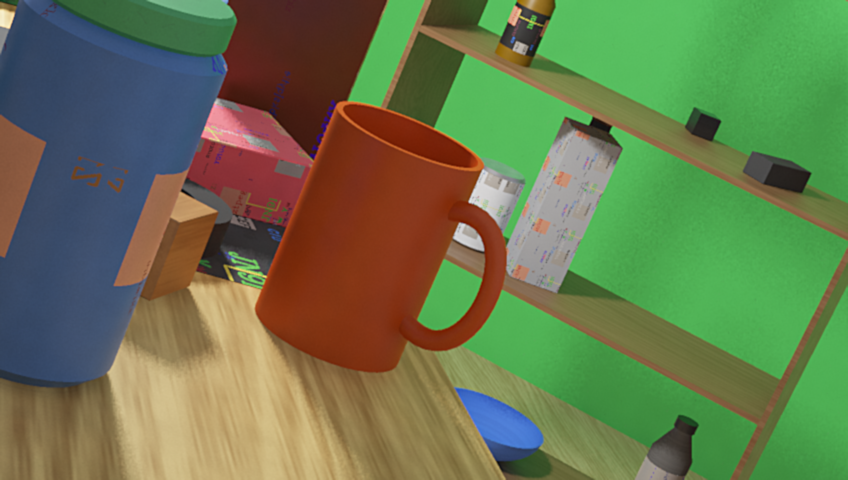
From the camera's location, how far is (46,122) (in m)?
0.602

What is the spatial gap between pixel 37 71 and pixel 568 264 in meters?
1.668

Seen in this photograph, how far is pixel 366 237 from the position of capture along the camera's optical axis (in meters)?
0.764

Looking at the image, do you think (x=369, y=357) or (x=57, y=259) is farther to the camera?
(x=369, y=357)

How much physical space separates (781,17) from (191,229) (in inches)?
103.28

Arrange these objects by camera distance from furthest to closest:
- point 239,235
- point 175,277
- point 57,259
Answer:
point 239,235 > point 175,277 > point 57,259

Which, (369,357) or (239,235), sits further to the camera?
(239,235)

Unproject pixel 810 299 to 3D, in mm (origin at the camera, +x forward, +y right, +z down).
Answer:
(3283, 732, 113)

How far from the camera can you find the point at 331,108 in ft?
3.327

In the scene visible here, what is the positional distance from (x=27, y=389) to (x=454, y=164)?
0.841 ft

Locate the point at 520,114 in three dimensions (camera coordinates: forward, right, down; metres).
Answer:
(3.448, 0.192, -0.250)

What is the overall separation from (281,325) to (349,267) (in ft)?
0.145

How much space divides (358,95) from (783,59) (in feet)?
2.859

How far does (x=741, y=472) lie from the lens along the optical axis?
211.7 cm

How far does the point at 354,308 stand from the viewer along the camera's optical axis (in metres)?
0.774

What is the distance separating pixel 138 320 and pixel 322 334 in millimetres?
86

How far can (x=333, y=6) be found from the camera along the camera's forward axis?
3.276 feet

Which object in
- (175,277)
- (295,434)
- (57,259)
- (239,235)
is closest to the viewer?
(57,259)

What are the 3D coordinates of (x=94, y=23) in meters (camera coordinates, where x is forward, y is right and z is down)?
(0.597, -0.113, -0.075)

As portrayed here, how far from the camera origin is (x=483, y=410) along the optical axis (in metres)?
2.407

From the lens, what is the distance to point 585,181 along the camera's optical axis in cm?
220.2

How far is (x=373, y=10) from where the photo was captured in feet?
3.273

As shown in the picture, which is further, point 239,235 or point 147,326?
point 239,235
